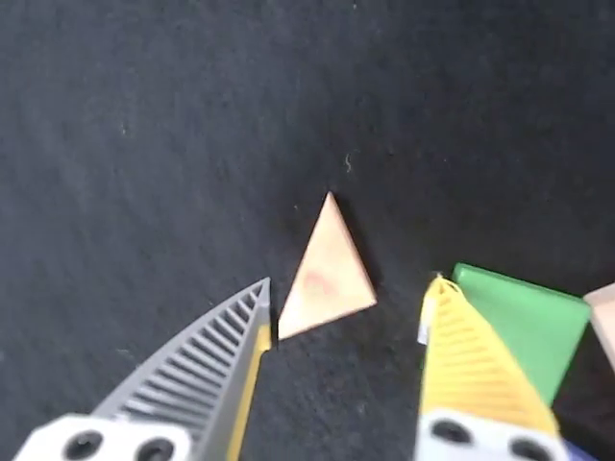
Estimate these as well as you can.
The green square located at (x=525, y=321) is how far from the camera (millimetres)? 112
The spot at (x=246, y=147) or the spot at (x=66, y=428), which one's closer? spot at (x=66, y=428)
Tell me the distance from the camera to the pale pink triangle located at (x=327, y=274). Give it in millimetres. 119
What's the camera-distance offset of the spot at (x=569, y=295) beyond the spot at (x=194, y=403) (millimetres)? 32
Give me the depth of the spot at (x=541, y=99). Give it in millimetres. 107
